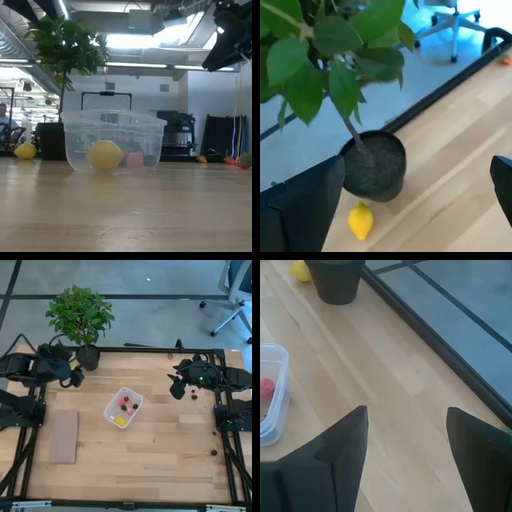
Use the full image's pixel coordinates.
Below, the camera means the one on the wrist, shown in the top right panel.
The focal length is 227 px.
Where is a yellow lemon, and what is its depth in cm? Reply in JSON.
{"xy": [360, 221], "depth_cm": 40.0}
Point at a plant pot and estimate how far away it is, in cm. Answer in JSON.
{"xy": [377, 167], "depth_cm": 38.9}
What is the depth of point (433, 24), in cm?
229.6
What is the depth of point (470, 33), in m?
2.11
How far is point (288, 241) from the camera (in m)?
0.07
